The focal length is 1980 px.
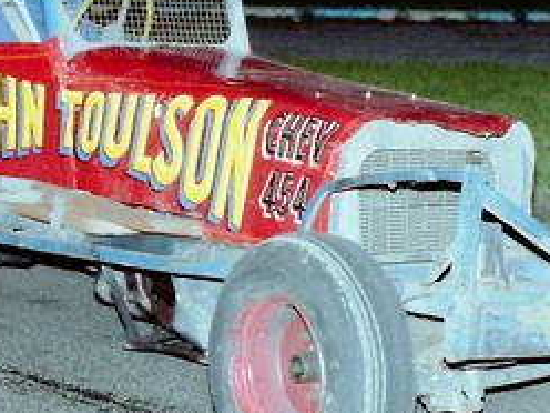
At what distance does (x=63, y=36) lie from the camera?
7585 mm

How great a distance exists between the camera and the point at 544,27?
21.2 m

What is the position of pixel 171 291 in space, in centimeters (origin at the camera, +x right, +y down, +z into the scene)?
(-38, 31, 721)

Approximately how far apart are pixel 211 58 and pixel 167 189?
0.79 metres

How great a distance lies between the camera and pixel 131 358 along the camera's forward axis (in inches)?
309

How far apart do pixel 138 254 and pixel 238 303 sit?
0.61 m

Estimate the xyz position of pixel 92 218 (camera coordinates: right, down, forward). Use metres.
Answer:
(-0.68, 0.05, 7.33)

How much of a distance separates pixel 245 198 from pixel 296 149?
296 mm

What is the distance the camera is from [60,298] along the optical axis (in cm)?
890

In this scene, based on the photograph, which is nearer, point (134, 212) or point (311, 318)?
point (311, 318)

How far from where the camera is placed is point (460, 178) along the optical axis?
6100 millimetres

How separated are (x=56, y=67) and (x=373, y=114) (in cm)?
149

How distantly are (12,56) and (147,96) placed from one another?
79cm

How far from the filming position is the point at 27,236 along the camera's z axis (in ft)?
23.7

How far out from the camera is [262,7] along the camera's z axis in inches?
932

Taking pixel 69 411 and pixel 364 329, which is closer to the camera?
pixel 364 329

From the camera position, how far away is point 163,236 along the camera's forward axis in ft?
23.2

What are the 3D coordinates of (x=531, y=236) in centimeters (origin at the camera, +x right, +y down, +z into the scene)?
(79, 9, 617)

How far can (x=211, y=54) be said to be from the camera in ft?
25.8

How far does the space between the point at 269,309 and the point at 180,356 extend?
2.88 feet
